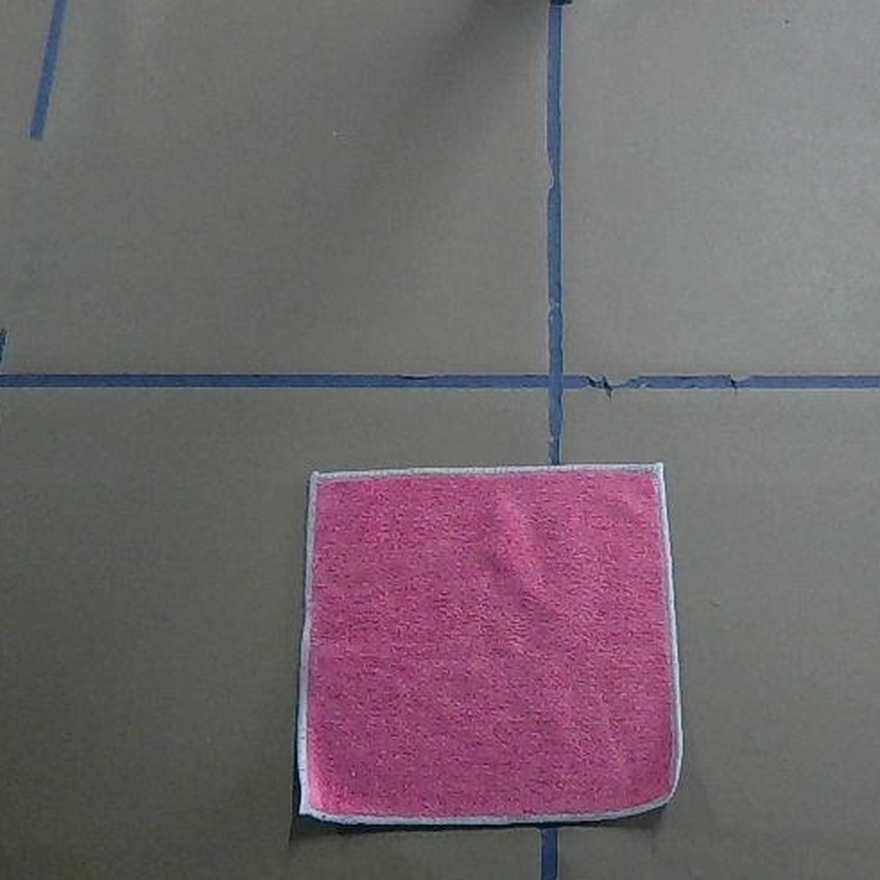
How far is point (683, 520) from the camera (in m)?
0.861
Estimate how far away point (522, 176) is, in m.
0.962
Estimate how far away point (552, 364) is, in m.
0.902
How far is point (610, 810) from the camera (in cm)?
78.8
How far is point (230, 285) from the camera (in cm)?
92.4
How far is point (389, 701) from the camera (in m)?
0.808
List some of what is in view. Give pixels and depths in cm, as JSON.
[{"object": "pink towel with grey back", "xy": [479, 644], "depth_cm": 82.5}]
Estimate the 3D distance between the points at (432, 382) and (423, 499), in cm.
9.2
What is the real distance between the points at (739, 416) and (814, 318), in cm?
9.8
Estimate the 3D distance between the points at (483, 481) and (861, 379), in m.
0.281
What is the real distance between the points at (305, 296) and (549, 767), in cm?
39.2
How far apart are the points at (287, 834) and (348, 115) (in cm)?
55.0
